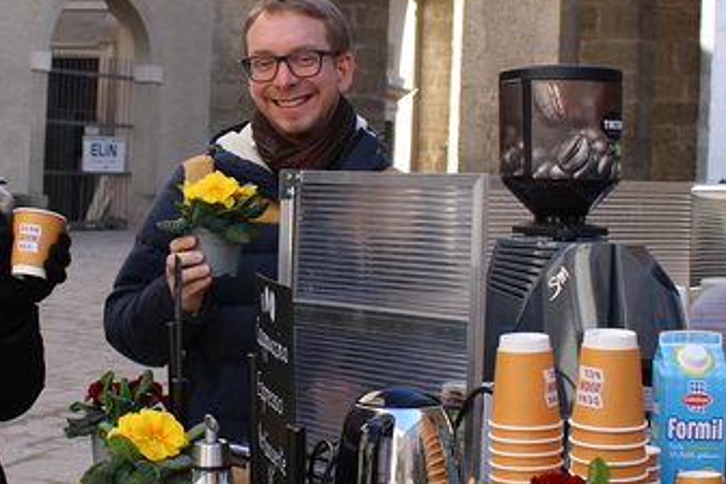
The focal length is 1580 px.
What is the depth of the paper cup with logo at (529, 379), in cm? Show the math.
Edge pixels: (525, 332), (525, 426)
True size ≈ 13.6 cm
Size in pixels = 426 - 332 = 94 px
Depth = focal length · true size / size in pixels = 1580 · 13.6 / 94 = 228.6 cm
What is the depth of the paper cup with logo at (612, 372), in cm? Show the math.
Edge pixels: (607, 328), (607, 428)
True size ≈ 14.2 cm
Size in pixels = 428 - 328 = 100 px
Depth = focal length · true size / size in pixels = 1580 · 14.2 / 100 = 224.4 cm
